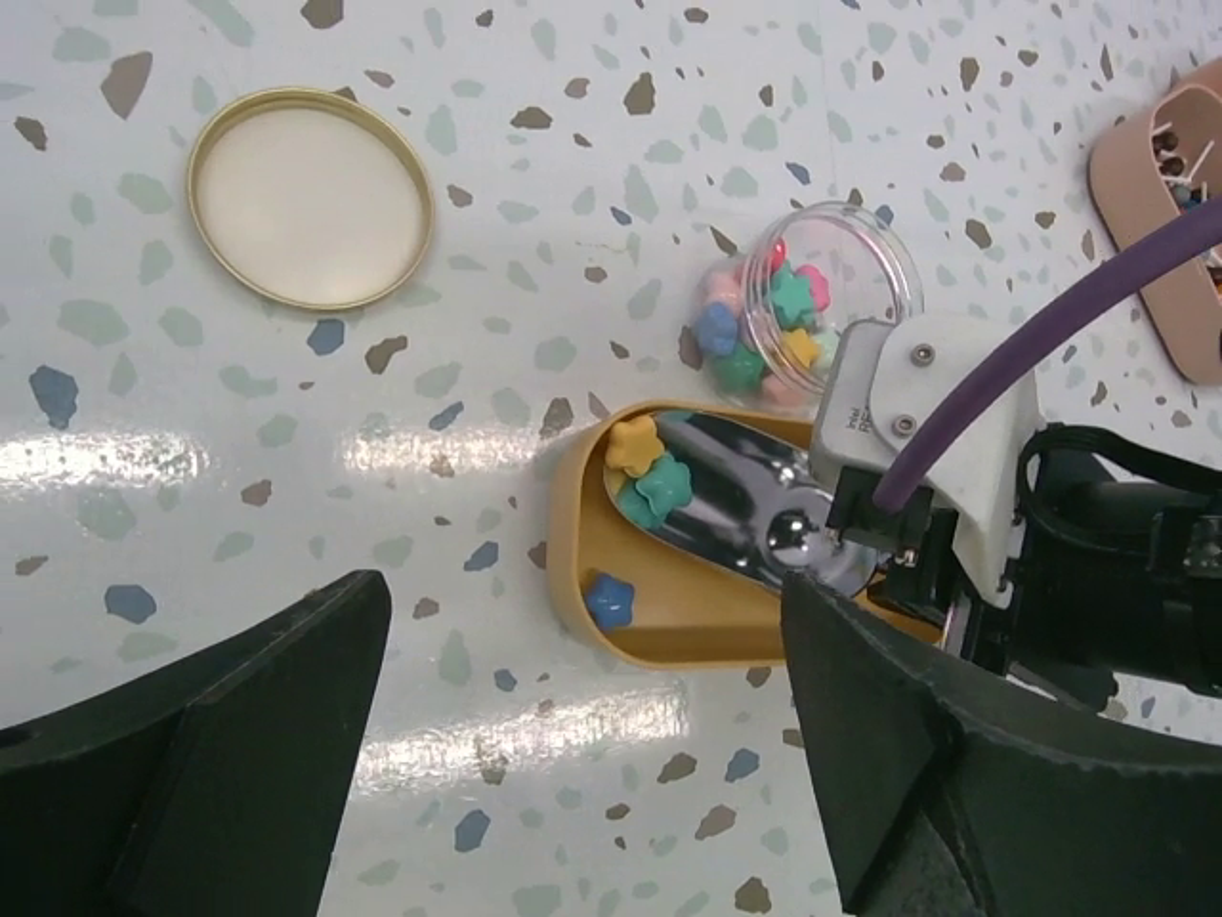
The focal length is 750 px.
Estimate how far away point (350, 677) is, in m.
0.126
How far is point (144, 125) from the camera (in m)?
0.266
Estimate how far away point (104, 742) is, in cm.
7.0
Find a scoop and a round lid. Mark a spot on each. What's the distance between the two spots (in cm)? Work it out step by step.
Scoop: pixel (753, 520), depth ≈ 29.9 cm
Round lid: pixel (308, 191), depth ≈ 28.4 cm
Difference across the image ≈ 21.5 cm
Depth difference = 29.9 − 28.4 = 1.5 cm
Distance = √(difference across the image² + depth difference²) = √(21.5² + 1.5²) = 21.6 cm
